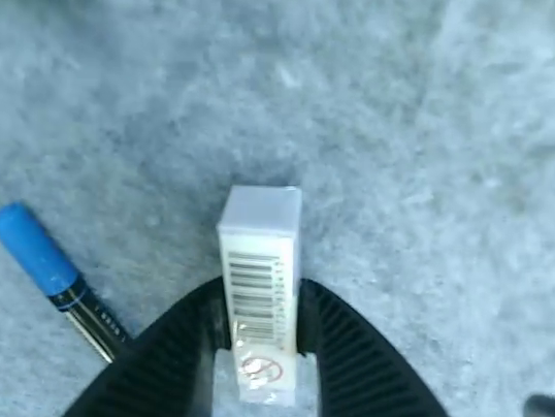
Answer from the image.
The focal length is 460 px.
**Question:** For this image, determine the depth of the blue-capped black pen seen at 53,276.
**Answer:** 0.124 m

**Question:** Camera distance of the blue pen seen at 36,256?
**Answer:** 0.121 m

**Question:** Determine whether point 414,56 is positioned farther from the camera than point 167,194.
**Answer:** no

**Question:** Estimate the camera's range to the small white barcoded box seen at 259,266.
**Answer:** 0.100 m

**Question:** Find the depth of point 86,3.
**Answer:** 0.089 m

